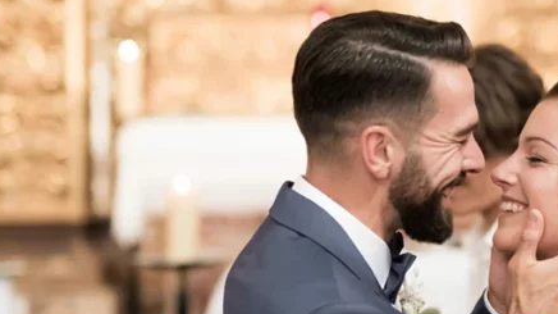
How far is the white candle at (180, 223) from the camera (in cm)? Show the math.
Opposite edges: (184, 174), (181, 261)
Actual size ≈ 33.5 cm
Size in pixels = √((184 − 181)² + (261 − 174)²) = 87 px
Focal length ≈ 1460 px
Distance from the camera = focal length × actual size / size in pixels = 1460 × 33.5 / 87 = 562.2 cm
